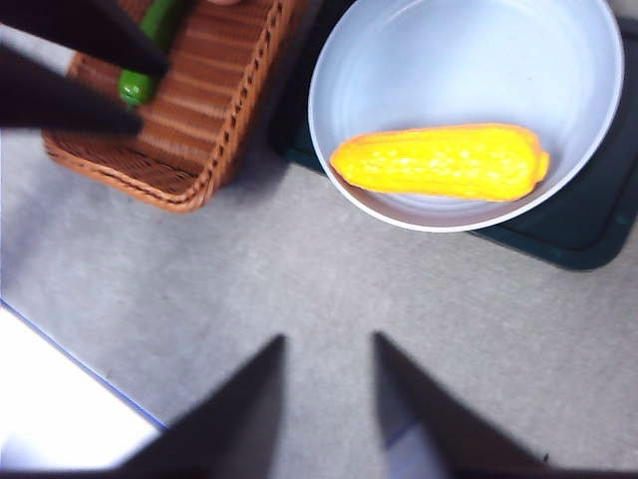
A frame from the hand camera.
width check, the corn seen at [440, 161] vs 0.018 m: is it wider
yep
Measure the corn seen at [440, 161] for me, longest side.
roughly 0.139 m
The corn seen at [440, 161] — depth?
roughly 0.279 m
Give me the direct distance from the corn seen at [440, 161] to the basket seen at [214, 89].
roughly 0.218 m
What's the distance to the basket seen at [214, 89] from the camera position?
roughly 0.392 m
